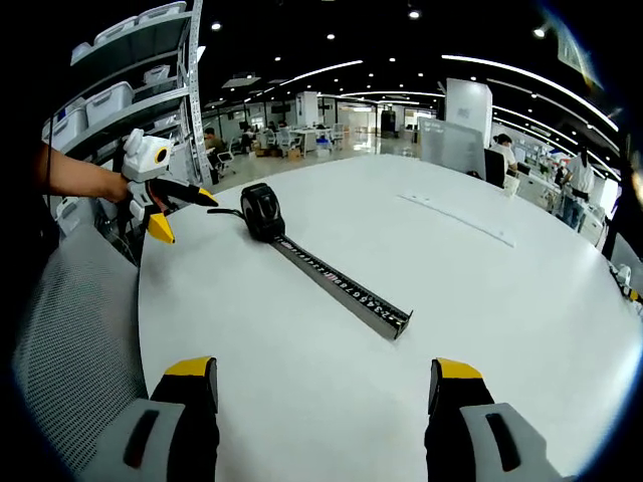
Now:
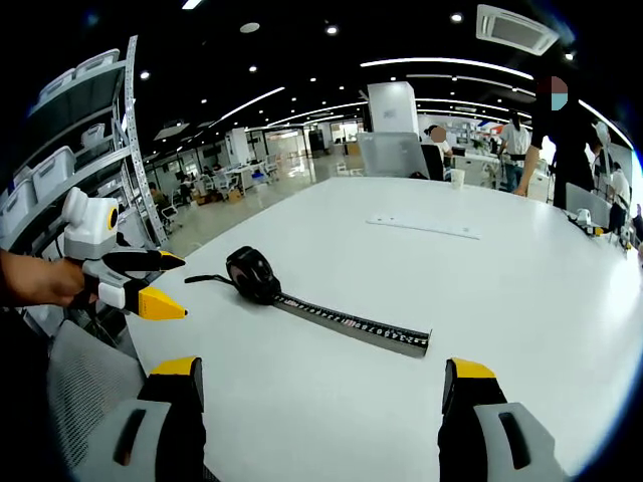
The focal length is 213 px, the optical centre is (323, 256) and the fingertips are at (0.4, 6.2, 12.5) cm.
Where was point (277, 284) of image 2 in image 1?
[282, 226]
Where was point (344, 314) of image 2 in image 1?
[329, 267]
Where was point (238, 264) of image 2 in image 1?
[248, 196]
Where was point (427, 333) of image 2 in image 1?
[407, 313]
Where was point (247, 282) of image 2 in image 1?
[252, 215]
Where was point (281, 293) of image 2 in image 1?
[283, 235]
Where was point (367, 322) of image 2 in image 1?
[348, 281]
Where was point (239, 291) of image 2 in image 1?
[248, 226]
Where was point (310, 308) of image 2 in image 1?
[302, 254]
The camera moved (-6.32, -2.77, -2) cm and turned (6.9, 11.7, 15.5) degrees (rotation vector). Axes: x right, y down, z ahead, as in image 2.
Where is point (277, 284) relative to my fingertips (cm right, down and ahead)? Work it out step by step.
Match in image 1: (282, 226)
Lens distortion: small
Without the rotation = (282, 226) rotated by (-6.9, -11.7, -15.5) degrees = (232, 269)
Parallax in x = 232 − 277 = -45 px
Pixels from centre = 232 − 323 = -91 px
Depth = (focal length × move right − pixels from centre × move ahead) ÷ parallax = (213 × (-6.32) − (-91) × (-2)) ÷ (-45) = (-1346.16 − 182) ÷ (-45) = -1528.16 ÷ (-45) = 34.0 cm
Right of the camera ≈ -7.5 cm
Down from the camera ≈ 4.5 cm
From the fingertips = (right, down, depth) − fingertips = (-7.5, 4.5, 34.0) − (0.4, 6.2, 12.5) = (-7.9, -1.7, 21.5) cm
Between the fingers? no
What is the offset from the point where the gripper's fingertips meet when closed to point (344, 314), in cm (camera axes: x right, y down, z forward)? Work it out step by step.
Match in image 1: (329, 267)
Lens distortion: small
Without the rotation = (329, 267) rotated by (-6.9, -11.7, -15.5) degrees = (292, 297)
Parallax in x = 292 − 344 = -52 px
Pixels from centre = 292 − 323 = -31 px
Depth = (focal length × move right − pixels from centre × move ahead) ÷ parallax = (213 × (-6.32) − (-31) × (-2)) ÷ (-52) = (-1346.16 − 62) ÷ (-52) = -1408.16 ÷ (-52) = 27.1 cm
Right of the camera ≈ 2.7 cm
Down from the camera ≈ 7.6 cm
From the fingertips = (right, down, depth) − fingertips = (2.7, 7.6, 27.1) − (0.4, 6.2, 12.5) = (2.3, 1.4, 14.6) cm
Between the fingers? no
